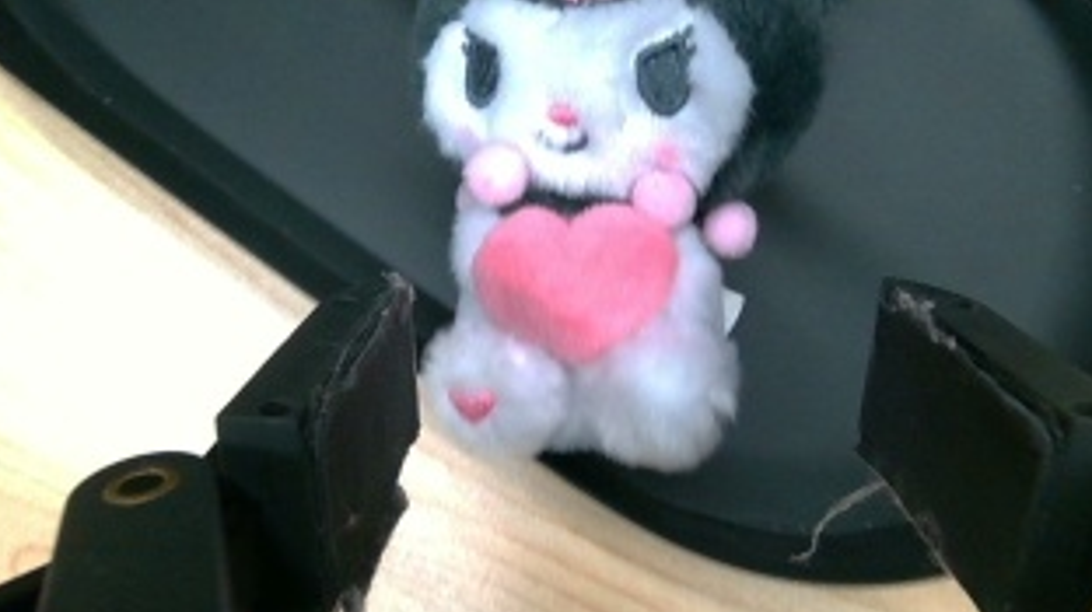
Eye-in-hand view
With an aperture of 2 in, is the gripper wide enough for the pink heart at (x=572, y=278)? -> yes
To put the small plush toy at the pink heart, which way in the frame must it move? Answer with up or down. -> down
